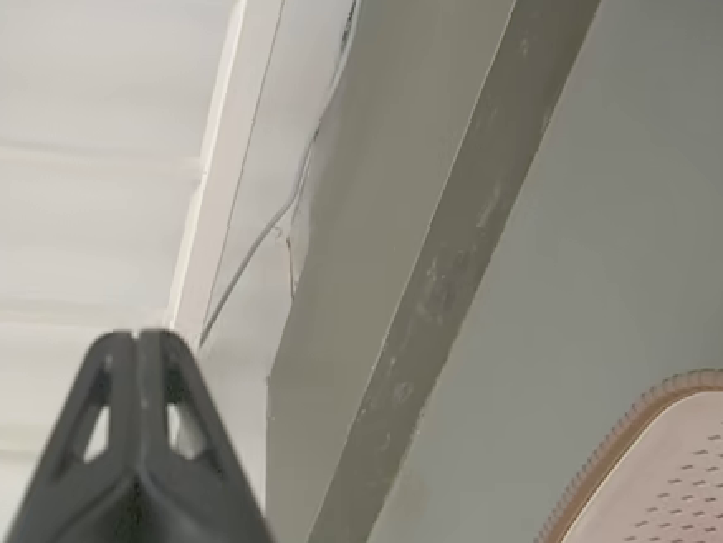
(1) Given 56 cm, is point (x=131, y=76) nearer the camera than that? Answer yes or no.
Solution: no
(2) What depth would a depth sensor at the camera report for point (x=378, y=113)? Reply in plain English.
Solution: Depth: 91.5 cm.
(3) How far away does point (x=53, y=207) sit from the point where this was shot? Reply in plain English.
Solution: Approximately 103.3 cm.
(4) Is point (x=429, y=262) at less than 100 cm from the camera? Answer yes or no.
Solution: yes
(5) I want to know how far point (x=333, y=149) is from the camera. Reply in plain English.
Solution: About 101.7 cm from the camera.
